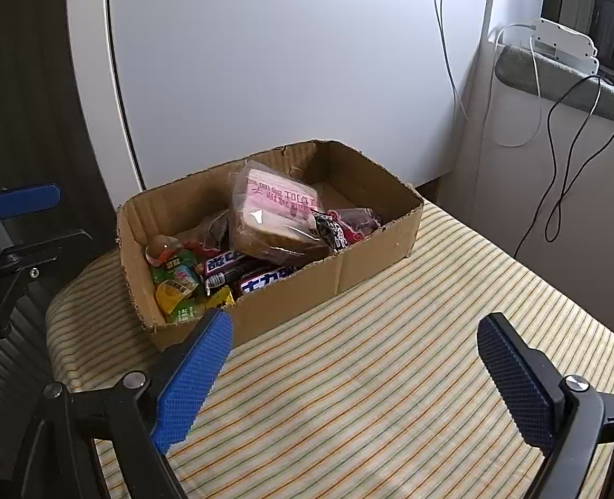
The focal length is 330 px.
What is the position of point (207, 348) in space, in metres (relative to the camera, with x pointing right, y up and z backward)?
(-0.032, -0.031, -0.097)

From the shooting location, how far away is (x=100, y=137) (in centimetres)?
25.7

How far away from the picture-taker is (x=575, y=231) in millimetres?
459

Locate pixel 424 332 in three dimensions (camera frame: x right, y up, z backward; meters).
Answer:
(0.095, -0.070, -0.251)

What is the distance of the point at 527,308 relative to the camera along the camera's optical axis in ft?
0.839

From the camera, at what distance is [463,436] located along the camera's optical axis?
18.3cm

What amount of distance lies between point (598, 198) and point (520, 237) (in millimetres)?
209

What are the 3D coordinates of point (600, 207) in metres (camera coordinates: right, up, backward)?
(0.514, 0.064, -0.397)

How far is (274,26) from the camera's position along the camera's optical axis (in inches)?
11.50

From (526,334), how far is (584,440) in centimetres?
24.2

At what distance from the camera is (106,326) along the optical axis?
0.255 m

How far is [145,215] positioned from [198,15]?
0.674ft

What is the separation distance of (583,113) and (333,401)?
0.574 metres

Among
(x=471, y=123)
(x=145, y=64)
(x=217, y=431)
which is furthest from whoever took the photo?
(x=471, y=123)

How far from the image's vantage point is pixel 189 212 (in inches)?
13.12

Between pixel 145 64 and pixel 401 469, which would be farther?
pixel 145 64

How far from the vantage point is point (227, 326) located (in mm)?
112

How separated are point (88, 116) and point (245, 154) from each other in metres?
0.197

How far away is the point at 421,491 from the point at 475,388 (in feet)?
0.302

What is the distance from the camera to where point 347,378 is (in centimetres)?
22.7

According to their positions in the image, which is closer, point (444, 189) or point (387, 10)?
point (387, 10)

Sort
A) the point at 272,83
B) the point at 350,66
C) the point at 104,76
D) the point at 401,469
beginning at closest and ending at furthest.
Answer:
the point at 401,469 < the point at 104,76 < the point at 272,83 < the point at 350,66

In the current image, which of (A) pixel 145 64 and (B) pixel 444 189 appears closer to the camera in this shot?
(A) pixel 145 64
